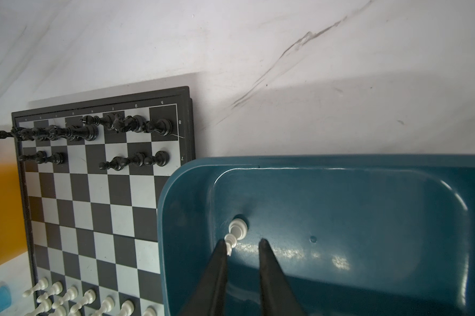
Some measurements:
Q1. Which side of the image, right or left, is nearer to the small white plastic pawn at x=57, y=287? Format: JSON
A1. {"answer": "left"}

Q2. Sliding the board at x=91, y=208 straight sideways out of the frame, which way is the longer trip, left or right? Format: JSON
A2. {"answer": "right"}

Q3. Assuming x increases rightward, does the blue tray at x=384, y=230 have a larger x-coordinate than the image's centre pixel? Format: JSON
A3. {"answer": "yes"}

